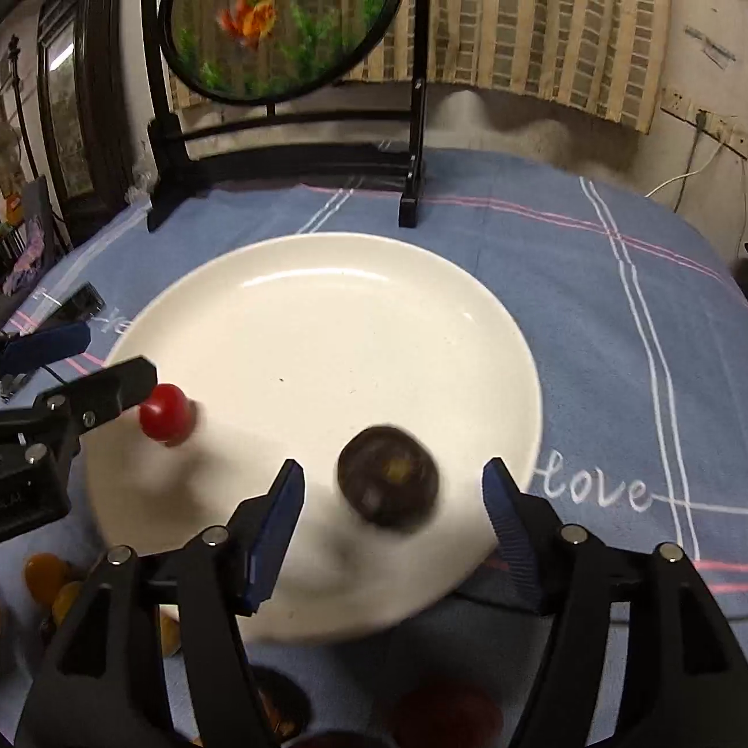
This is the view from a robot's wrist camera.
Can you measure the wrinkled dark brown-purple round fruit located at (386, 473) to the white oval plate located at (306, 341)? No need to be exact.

About 11cm

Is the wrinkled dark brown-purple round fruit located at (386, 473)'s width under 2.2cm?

No

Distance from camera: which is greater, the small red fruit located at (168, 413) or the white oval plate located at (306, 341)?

The white oval plate

